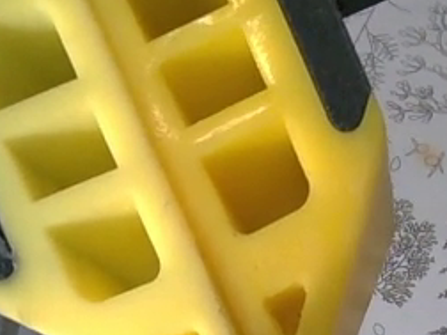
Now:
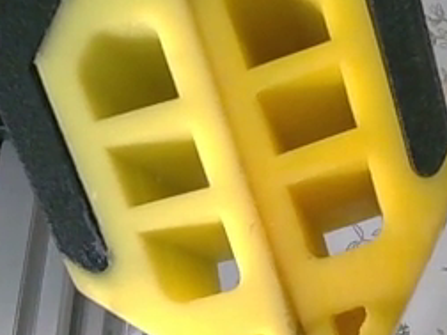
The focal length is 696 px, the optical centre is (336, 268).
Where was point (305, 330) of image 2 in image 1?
[240, 320]
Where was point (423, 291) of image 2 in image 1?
out of view
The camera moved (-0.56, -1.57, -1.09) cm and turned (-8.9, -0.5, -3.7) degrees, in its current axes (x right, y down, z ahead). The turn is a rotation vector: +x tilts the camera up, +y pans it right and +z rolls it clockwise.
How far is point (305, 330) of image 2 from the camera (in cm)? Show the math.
In image 1: (240, 320)
Lens distortion: small
Corrected for the turn = (240, 320) rotated by (8.9, 0.5, 3.7) degrees = (246, 206)
Shift in y = 206 − 330 = -124 px
Pixels from centre = 206 − 268 = -62 px
Depth = (focal length × move down − pixels from centre × move ahead) ÷ shift = (696 × (-1.57) − (-62) × (-1.09)) ÷ (-124) = (-1092.72 − 67.58) ÷ (-124) = -1160.3 ÷ (-124) = 9.4 cm
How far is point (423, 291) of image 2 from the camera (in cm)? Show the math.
In image 1: out of view, so can't triangulate
Estimated depth ≈ 29.2 cm
